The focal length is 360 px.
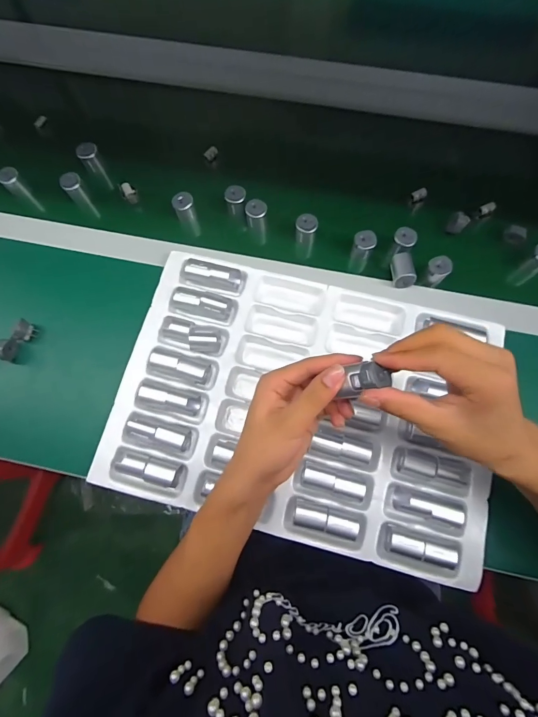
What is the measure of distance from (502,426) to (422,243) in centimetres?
42.1

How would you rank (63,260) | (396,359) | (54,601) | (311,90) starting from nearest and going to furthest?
(396,359) < (63,260) < (311,90) < (54,601)

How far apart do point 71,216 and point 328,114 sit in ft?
1.60

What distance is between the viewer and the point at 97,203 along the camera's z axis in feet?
1.92

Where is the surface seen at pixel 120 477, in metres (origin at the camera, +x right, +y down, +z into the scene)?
(-0.175, 0.140, 0.420)

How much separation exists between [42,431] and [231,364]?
0.33m

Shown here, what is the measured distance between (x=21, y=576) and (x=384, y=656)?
1.15m

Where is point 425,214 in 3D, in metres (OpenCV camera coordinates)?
(0.257, -0.236, 0.585)

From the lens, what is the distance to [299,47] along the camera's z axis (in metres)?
2.13

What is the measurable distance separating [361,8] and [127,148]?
79.67 inches

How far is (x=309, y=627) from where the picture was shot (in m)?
0.34

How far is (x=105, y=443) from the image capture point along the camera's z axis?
1.417ft

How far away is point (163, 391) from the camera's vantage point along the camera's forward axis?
441 mm

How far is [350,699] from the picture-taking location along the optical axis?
242 mm

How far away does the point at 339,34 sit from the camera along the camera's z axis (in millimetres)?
1995

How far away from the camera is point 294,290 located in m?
0.50

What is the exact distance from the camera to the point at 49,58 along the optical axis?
55.4cm

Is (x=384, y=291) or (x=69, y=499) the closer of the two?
(x=384, y=291)

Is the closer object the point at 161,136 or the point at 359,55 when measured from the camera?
the point at 161,136

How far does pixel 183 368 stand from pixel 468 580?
1.309ft

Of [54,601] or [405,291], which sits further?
[54,601]

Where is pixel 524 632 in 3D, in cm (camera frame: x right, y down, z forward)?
(28.0, 30.0, 39.2)

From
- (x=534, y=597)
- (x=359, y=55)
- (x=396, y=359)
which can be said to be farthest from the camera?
(x=359, y=55)
